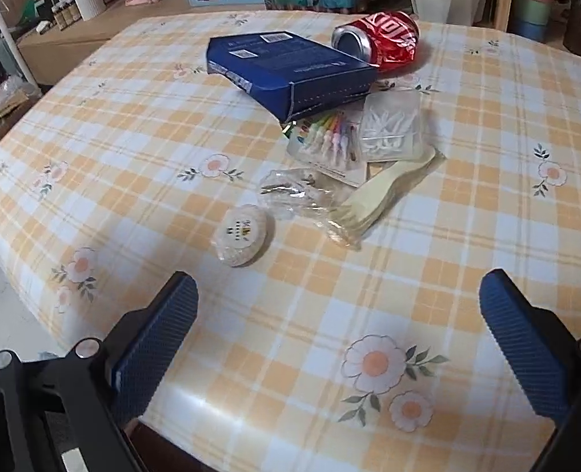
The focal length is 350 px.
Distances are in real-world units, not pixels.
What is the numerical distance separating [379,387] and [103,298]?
228 millimetres

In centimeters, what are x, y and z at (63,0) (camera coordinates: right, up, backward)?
(-95.3, 84.8, -93.8)

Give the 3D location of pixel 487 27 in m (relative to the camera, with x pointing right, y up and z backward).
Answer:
(0.311, 0.329, -0.426)

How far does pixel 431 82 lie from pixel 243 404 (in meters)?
0.37

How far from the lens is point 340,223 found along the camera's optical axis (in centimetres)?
25.1

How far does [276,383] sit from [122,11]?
1181 mm

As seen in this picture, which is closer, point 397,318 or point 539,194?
point 397,318

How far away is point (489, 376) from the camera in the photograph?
0.19 m

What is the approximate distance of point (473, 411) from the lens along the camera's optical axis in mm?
177

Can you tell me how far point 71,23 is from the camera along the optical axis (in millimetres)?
997

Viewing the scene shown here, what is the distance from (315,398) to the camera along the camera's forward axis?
20.5cm

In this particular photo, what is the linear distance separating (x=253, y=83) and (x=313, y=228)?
13.3cm

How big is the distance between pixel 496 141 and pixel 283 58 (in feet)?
0.73

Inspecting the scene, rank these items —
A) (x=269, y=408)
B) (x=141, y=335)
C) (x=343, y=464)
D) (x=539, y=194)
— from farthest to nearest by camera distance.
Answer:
(x=539, y=194), (x=269, y=408), (x=343, y=464), (x=141, y=335)

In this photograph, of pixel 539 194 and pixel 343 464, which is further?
pixel 539 194

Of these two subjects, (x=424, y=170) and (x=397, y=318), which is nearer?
(x=397, y=318)

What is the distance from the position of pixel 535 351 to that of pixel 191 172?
1.048 feet

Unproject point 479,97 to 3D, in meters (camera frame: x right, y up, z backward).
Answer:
(0.204, 0.147, -0.322)

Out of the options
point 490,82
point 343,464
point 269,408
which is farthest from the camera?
point 490,82

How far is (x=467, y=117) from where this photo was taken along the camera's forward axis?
309mm

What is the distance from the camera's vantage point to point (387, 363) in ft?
0.68

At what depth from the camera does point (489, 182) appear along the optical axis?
0.26 m

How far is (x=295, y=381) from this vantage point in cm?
21.3
